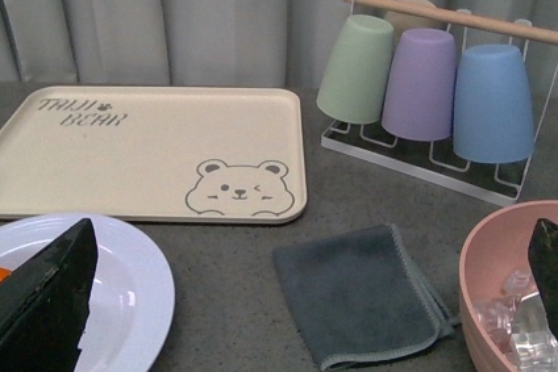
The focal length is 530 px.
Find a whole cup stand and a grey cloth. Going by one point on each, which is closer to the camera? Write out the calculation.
Whole cup stand: pixel (391, 149), depth ≈ 64.6 cm
Grey cloth: pixel (358, 292), depth ≈ 45.4 cm
Comparison: 45.4 < 64.6
Answer: grey cloth
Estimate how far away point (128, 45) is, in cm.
76.8
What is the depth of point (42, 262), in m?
0.084
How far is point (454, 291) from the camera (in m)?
0.461
